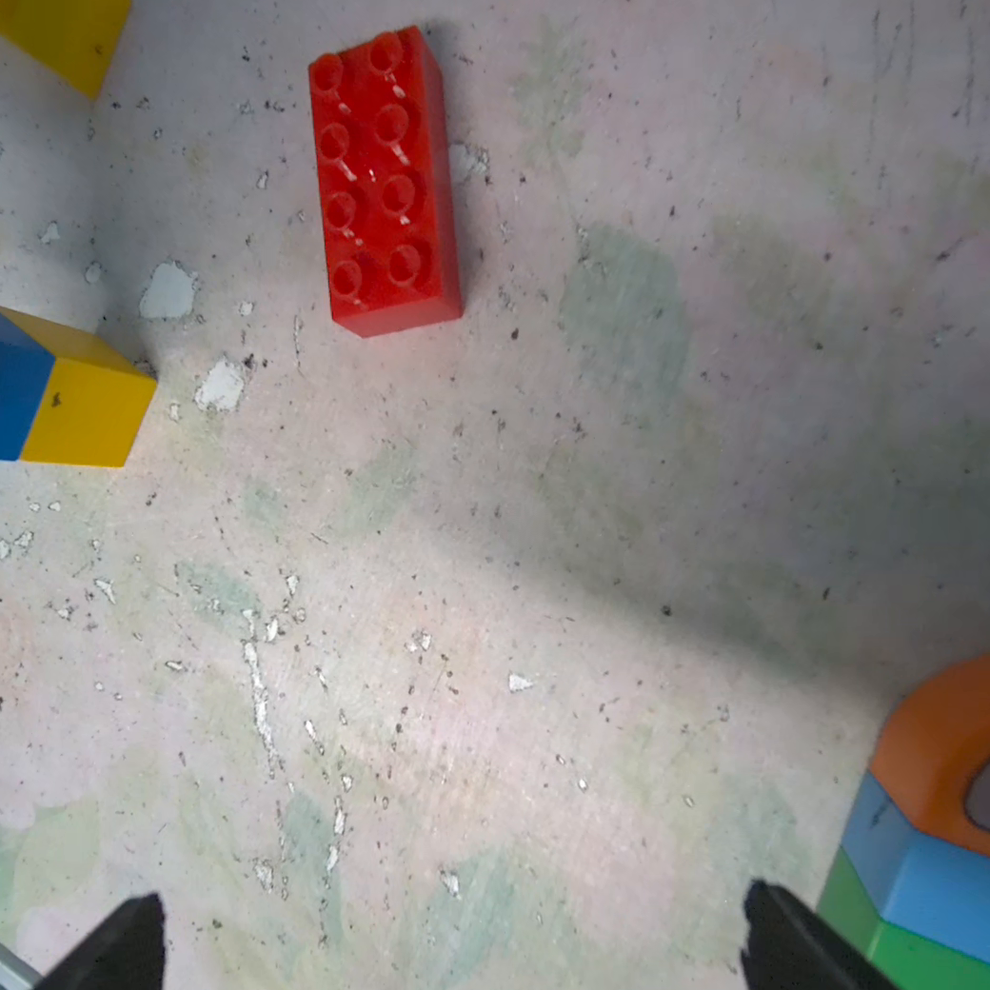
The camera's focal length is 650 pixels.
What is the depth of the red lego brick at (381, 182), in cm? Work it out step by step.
Actual span ≈ 3.5 cm
Edges: (319, 188), (449, 176)
Span in pixels = √((449 − 319)² + (188 − 176)²) = 131 px
Distance from the camera = focal length × actual span ÷ span in pixels = 650 × 3.5 ÷ 131 = 17.4 cm
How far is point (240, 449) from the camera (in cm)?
20.7
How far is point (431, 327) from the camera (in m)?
0.18
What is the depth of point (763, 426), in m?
0.16
